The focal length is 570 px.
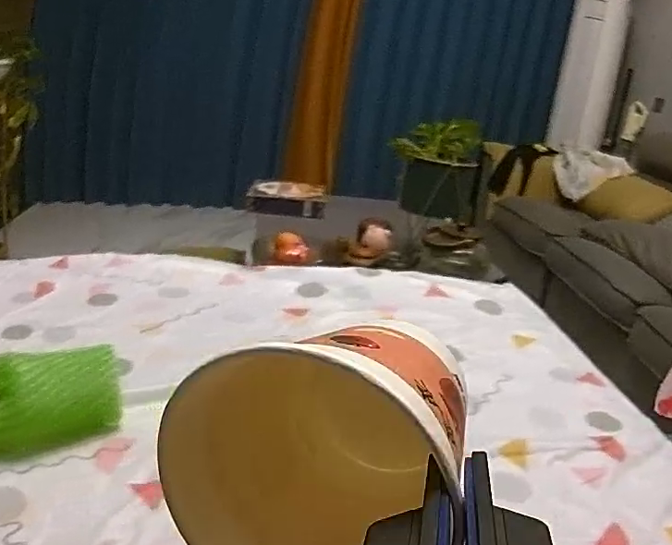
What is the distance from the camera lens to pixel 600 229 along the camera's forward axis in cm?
209.4

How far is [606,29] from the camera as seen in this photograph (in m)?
2.890

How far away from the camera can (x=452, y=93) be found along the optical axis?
130.73 inches

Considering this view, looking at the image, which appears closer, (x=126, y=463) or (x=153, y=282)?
(x=126, y=463)

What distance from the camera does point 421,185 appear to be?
4.741ft

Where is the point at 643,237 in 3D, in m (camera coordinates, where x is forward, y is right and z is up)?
(1.905, 1.150, 0.154)

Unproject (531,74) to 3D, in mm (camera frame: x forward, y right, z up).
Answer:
(3318, 1197, 1307)

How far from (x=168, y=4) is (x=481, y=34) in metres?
1.885

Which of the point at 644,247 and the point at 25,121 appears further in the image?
the point at 25,121

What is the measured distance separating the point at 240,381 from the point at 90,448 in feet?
0.832

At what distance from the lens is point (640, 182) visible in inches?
95.12

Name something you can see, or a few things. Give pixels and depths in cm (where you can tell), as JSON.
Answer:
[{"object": "large paper cup", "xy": [309, 448], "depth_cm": 15.5}, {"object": "green foam net", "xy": [41, 402]}]

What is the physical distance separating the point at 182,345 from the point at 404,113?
3.081 m

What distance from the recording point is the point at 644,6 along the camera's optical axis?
2.941 metres

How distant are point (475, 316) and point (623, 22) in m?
3.196

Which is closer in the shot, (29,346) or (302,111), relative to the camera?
(29,346)

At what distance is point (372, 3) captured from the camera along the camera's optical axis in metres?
3.076

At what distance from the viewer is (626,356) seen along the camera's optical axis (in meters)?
1.573
